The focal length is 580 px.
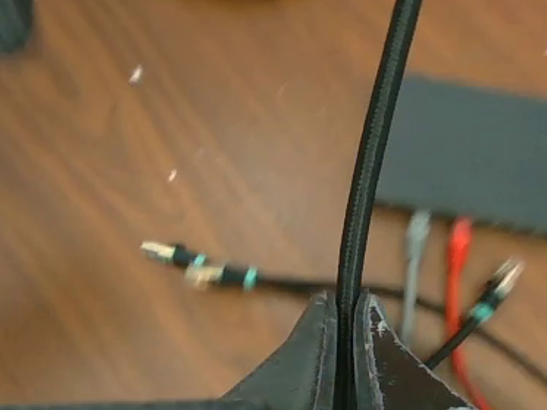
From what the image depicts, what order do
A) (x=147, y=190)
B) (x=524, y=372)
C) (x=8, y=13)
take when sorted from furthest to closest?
(x=147, y=190) > (x=524, y=372) > (x=8, y=13)

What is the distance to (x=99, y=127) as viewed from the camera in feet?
1.442

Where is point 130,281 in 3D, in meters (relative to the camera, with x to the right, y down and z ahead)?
(-0.094, 0.051, 0.398)

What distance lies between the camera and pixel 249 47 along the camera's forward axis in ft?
1.491

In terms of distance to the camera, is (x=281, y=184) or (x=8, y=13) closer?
(x=8, y=13)

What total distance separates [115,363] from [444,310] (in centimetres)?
21.6

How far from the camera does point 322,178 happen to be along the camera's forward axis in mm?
413

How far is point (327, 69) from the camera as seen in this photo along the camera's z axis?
44.3 centimetres

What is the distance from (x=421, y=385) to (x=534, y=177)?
1.090ft

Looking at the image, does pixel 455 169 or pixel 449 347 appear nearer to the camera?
pixel 449 347

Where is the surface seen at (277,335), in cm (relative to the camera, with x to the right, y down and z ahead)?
(0.3, 8.6, 37.8)

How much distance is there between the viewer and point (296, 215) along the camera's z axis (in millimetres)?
405

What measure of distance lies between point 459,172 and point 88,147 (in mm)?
262

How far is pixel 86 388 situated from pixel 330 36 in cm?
30.6

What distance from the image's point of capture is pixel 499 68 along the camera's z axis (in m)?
0.435

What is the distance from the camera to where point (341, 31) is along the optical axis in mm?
455

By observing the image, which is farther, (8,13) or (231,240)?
(231,240)

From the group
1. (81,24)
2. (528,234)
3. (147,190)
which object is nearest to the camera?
(528,234)

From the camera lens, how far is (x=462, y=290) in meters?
0.378

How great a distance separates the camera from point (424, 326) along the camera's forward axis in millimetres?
372

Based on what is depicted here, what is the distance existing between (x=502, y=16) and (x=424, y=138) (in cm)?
14.4

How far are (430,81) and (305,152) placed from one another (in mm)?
103

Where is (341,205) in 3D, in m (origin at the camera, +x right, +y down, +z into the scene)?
(0.049, 0.000, 0.406)
